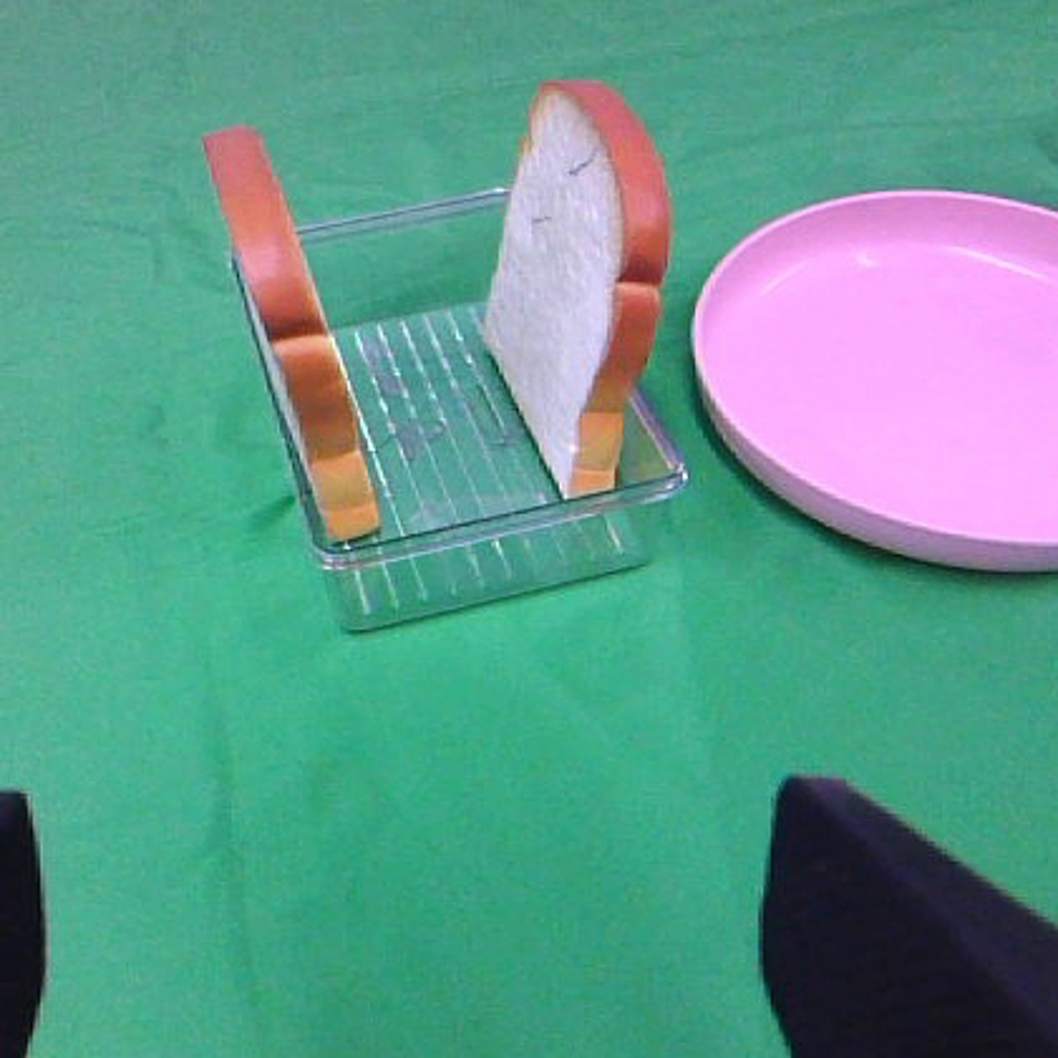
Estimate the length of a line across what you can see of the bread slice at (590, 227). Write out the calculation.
Physical size ~ 13.7 cm
Edges: (544, 457), (617, 94)
Apparent size = sqrt((617 - 544)**2 + (457 - 94)**2) = 370 px
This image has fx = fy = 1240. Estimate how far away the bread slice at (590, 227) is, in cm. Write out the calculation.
Distance from the camera = focal length * physical size / apparent size = 1240 * 13.7 / 370 = 45.9 cm
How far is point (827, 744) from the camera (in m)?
0.411
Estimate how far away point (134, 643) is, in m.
0.451
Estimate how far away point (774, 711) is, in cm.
42.0
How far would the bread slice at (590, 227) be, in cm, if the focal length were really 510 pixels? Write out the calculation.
Distance from the camera = focal length * physical size / apparent size = 510 * 13.7 / 370 = 18.9 cm
